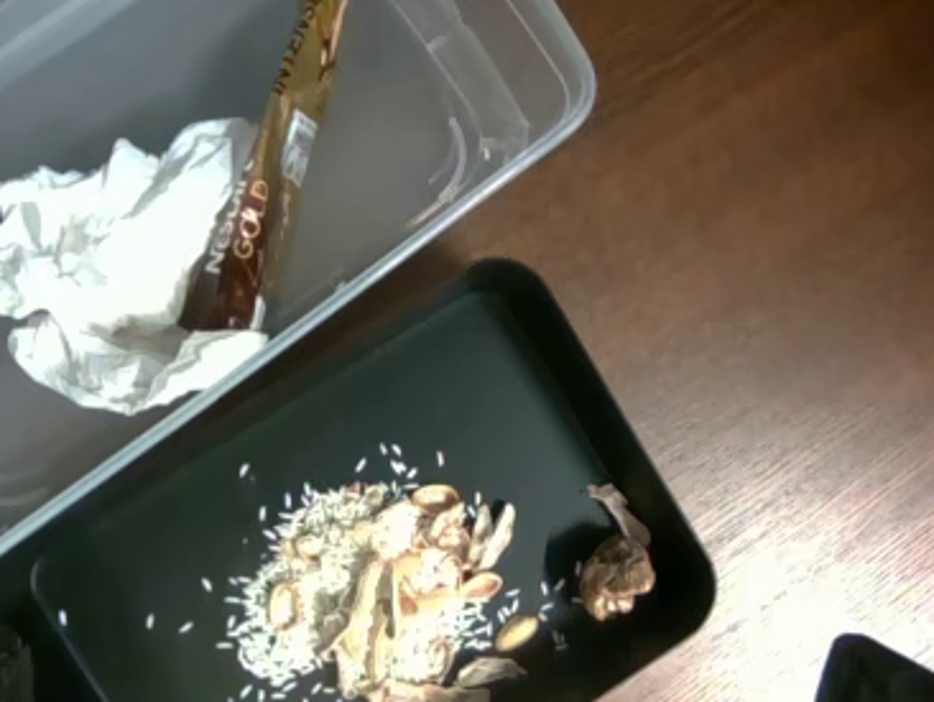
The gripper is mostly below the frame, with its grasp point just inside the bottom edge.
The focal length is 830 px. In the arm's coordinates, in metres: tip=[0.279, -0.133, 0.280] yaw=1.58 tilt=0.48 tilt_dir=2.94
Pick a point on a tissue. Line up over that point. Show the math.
Tissue: pixel (82, 261)
Spot straight below the gripper: (353, 473)
Gap right in the picture ~ -0.106 m
Gap up in the picture ~ 0.086 m
Picture right, in the arm's axes = (cos(yaw), sin(yaw)) = (cos(1.58), sin(1.58)) = (-0.009, 1.000)
Picture up, in the arm's axes = (-sin(yaw), cos(yaw)) = (-1.000, -0.009)
Move = gap right * picture right + gap up * picture up = -0.106 * (-0.009, 1.000) + 0.086 * (-1.000, -0.009) = (-0.085, -0.107) m
Target = tip + move = (0.279, -0.133) + (-0.085, -0.107) = (0.194, -0.240) m
Length of the move = sqrt((-0.085)**2 + (-0.107)**2) = 0.137 m
Lined up to begin with (within 0.02 m)? 0.137 >= 0.02, so no
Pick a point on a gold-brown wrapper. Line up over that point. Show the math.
Gold-brown wrapper: pixel (230, 292)
Spot straight below the gripper: (353, 473)
Gap right in the picture ~ -0.051 m
Gap up in the picture ~ 0.076 m
Picture right, in the arm's axes = (cos(yaw), sin(yaw)) = (cos(1.58), sin(1.58)) = (-0.009, 1.000)
Picture up, in the arm's axes = (-sin(yaw), cos(yaw)) = (-1.000, -0.009)
Move = gap right * picture right + gap up * picture up = -0.051 * (-0.009, 1.000) + 0.076 * (-1.000, -0.009) = (-0.076, -0.052) m
Target = tip + move = (0.279, -0.133) + (-0.076, -0.052) = (0.203, -0.185) m
Length of the move = sqrt((-0.076)**2 + (-0.052)**2) = 0.092 m
Lined up to begin with (within 0.02 m)? 0.092 >= 0.02, so no
